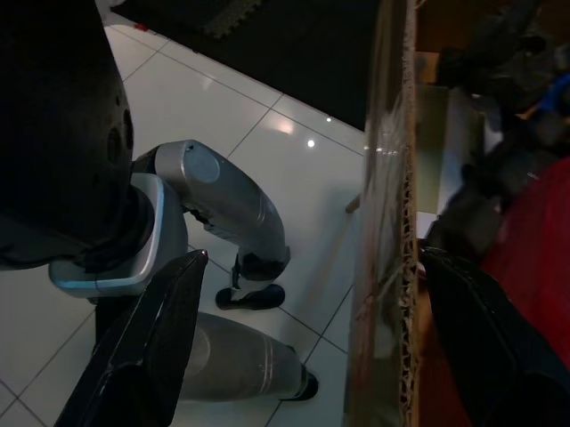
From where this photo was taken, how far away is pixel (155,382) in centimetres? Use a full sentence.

The photo places pixel (155,382) at a depth of 7.2 centimeters.

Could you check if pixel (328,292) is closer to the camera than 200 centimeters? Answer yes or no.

yes

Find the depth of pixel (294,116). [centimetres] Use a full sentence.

Pixel (294,116) lies at roughly 124.9 centimeters from the camera.

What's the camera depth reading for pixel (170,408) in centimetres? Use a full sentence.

Pixel (170,408) is at a depth of 7.7 centimeters.

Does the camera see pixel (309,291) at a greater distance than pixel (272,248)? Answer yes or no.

yes

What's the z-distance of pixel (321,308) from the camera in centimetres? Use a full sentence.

Pixel (321,308) has a depth from the camera of 91.1 centimeters.

